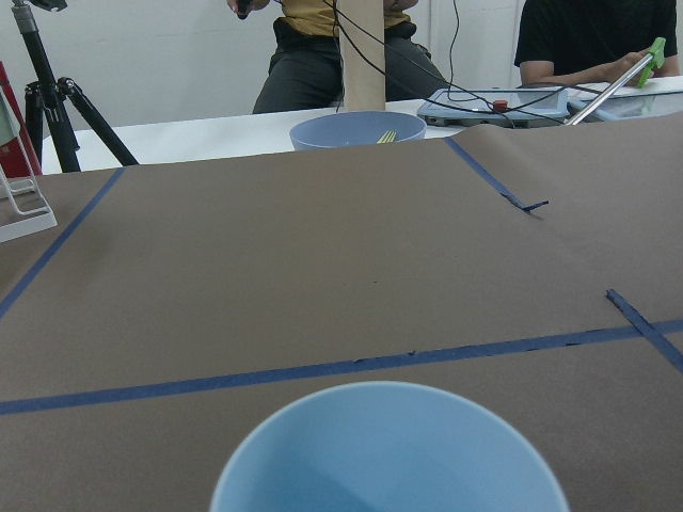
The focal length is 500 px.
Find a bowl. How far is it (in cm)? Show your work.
Pixel: (343, 128)
Opposite edges: (289, 134), (423, 122)
Size in pixels = √((423 - 289)² + (134 - 122)²) = 135 px
Real size ≈ 19.6 cm
Depth = focal length · real size / size in pixels = 500 · 19.6 / 135 = 72.6 cm
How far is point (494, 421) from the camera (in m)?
0.160
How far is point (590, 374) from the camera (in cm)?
25.6
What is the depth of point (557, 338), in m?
0.282
